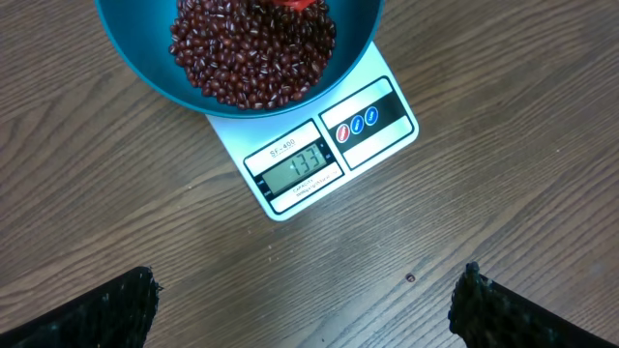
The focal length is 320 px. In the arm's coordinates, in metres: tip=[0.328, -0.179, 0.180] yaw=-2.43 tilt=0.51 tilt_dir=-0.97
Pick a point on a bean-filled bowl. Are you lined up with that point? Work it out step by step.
Bean-filled bowl: pixel (244, 58)
Spot straight below the gripper: (295, 222)
Gap right in the picture ≈ -0.039 m
Gap up in the picture ≈ 0.121 m
Picture right, in the arm's axes = (cos(yaw), sin(yaw)) = (cos(-2.43), sin(-2.43)) = (-0.757, -0.653)
Picture up, in the arm's axes = (-sin(yaw), cos(yaw)) = (0.653, -0.757)
Move = gap right × picture right + gap up × picture up = -0.039 × (-0.757, -0.653) + 0.121 × (0.653, -0.757) = (0.109, -0.066) m
Goal = tip + move = (0.328, -0.179) + (0.109, -0.066) = (0.437, -0.245) m
Distance to move = √(0.109² + (-0.066)²) = 0.127 m
Lined up (within 0.02 m)? 0.127 ≥ 0.02, so no
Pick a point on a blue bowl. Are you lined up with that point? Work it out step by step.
Blue bowl: pixel (136, 19)
Spot straight below the gripper: (295, 222)
Gap right in the picture ≈ -0.108 m
Gap up in the picture ≈ 0.139 m
Picture right, in the arm's axes = (cos(yaw), sin(yaw)) = (cos(-2.43), sin(-2.43)) = (-0.757, -0.653)
Picture up, in the arm's axes = (-sin(yaw), cos(yaw)) = (0.653, -0.757)
Move = gap right × picture right + gap up × picture up = -0.108 × (-0.757, -0.653) + 0.139 × (0.653, -0.757) = (0.173, -0.035) m
Goal = tip + move = (0.328, -0.179) + (0.173, -0.035) = (0.501, -0.214) m
Distance to move = √(0.173² + (-0.035)²) = 0.177 m
Lined up (within 0.02 m)? 0.177 ≥ 0.02, so no
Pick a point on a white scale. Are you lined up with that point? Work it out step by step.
White scale: pixel (302, 150)
Spot straight below the gripper: (295, 222)
Gap right in the picture ≈ 0.003 m
Gap up in the picture ≈ 0.062 m
Picture right, in the arm's axes = (cos(yaw), sin(yaw)) = (cos(-2.43), sin(-2.43)) = (-0.757, -0.653)
Picture up, in the arm's axes = (-sin(yaw), cos(yaw)) = (0.653, -0.757)
Move = gap right × picture right + gap up × picture up = 0.003 × (-0.757, -0.653) + 0.062 × (0.653, -0.757) = (0.038, -0.049) m
Goal = tip + move = (0.328, -0.179) + (0.038, -0.049) = (0.366, -0.228) m
Distance to move = √(0.038² + (-0.049)²) = 0.062 m
Lined up (within 0.02 m)? 0.062 ≥ 0.02, so no
